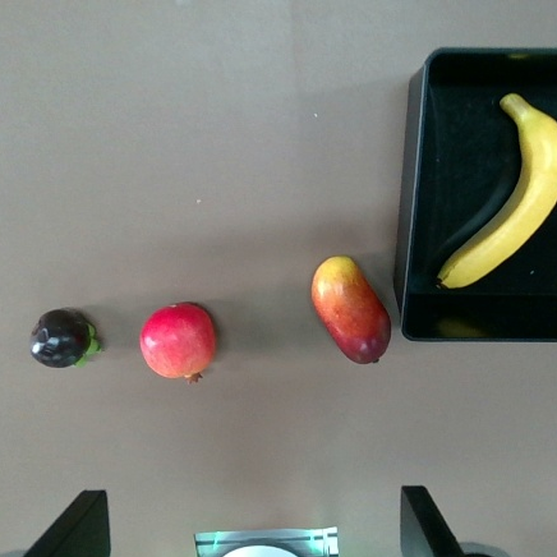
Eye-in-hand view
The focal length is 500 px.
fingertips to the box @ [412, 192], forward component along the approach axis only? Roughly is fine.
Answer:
26 cm from the fingertips.
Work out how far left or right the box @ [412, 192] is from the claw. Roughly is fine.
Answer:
Roughly 11 cm right for the box @ [412, 192].
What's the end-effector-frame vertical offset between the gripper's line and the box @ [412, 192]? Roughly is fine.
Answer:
Offset is 14 cm up.
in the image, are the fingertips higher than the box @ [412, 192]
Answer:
No.
